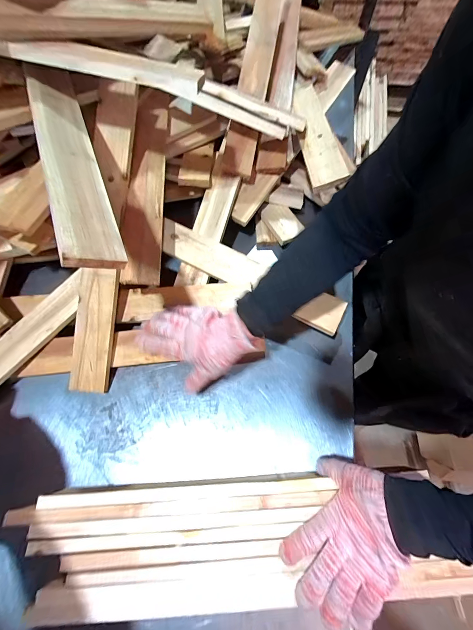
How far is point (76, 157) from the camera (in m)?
0.335
